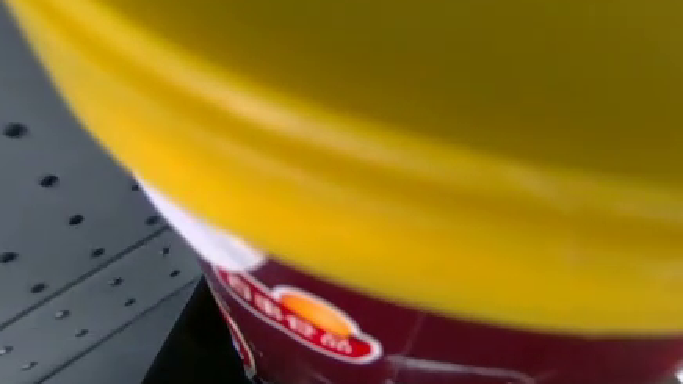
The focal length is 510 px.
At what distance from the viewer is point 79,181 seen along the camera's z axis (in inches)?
7.14

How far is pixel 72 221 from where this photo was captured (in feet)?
0.64

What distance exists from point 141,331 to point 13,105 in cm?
14.1

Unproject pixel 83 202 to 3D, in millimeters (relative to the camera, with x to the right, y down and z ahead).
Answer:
(-96, 4, 190)

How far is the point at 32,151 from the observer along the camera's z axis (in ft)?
0.53

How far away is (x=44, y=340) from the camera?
0.22 m

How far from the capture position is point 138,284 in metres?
0.24

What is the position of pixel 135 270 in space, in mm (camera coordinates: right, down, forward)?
(-96, 37, 236)

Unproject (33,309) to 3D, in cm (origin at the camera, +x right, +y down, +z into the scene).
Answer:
(-12.5, 4.8, 20.6)

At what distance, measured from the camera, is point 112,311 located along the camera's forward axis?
24.2 centimetres

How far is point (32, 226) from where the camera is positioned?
0.18 meters

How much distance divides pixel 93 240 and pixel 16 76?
8.1cm

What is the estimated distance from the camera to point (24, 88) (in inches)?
5.79

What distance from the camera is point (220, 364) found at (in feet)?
0.25

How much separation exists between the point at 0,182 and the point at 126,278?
3.37 inches

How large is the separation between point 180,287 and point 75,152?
0.380ft
